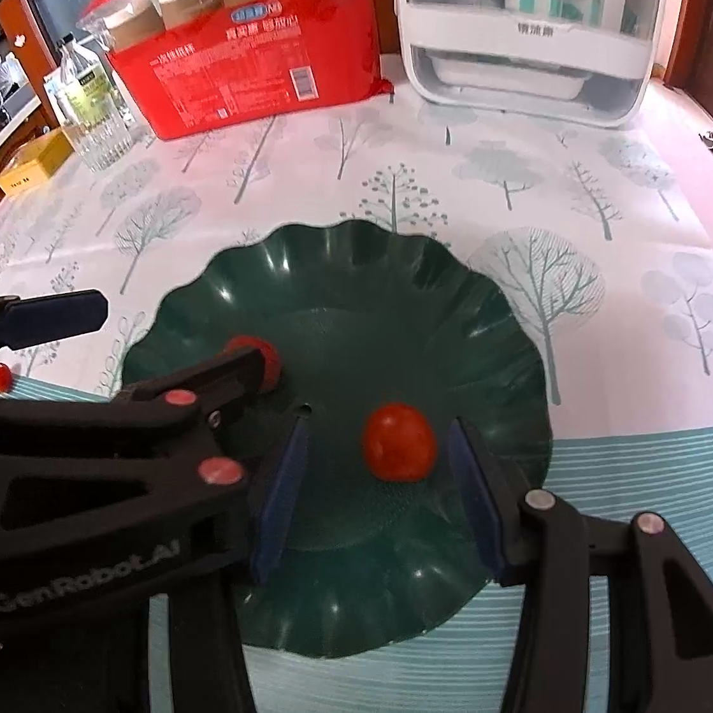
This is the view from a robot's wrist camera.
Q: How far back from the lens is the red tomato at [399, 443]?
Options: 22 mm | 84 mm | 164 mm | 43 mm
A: 164 mm
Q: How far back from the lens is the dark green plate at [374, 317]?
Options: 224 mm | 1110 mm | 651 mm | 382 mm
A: 224 mm
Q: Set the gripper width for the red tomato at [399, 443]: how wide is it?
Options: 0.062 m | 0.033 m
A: 0.033 m
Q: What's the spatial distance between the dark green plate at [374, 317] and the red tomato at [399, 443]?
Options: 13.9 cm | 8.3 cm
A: 8.3 cm
